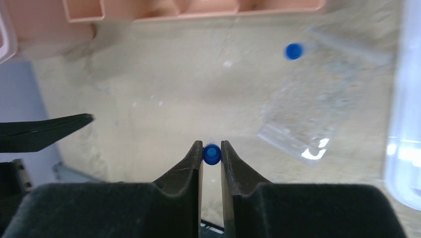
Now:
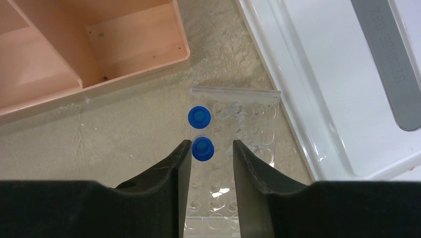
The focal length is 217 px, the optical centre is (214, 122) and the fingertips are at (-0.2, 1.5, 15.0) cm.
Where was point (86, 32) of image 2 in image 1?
out of view
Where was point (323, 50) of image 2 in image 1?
out of view
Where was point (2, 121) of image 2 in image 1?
[188, 20]
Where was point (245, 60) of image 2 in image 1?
[381, 21]
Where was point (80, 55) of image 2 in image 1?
out of view
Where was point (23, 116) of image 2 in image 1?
[198, 20]
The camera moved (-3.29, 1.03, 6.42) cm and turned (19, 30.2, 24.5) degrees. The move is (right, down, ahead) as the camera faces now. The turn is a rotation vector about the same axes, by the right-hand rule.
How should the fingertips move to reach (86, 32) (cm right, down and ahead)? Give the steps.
Same point in image 1: out of view, so can't triangulate
Depth by eye ~ 18.6 cm
Right of the camera ~ -11.2 cm
Down from the camera ~ -7.8 cm
From the fingertips = (right, down, depth) - fingertips = (-11.2, -7.8, 18.6) - (-0.2, 1.5, 15.0) = (-11.0, -9.3, 3.6) cm
Between the fingers? no
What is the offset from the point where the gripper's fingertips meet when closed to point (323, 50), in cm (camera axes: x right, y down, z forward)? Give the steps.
Same point in image 1: out of view, so can't triangulate
Depth by eye ~ 19.5 cm
Right of the camera = (x - centre x) * depth / focal length = (323 - 214) * 19.5 / 217 = 9.8 cm
Down from the camera = (y - centre y) * depth / focal length = (50 - 122) * 19.5 / 217 = -6.5 cm
From the fingertips = (right, down, depth) - fingertips = (9.8, -6.5, 19.5) - (-0.2, 1.5, 15.0) = (10.0, -8.0, 4.5) cm
Between the fingers? no
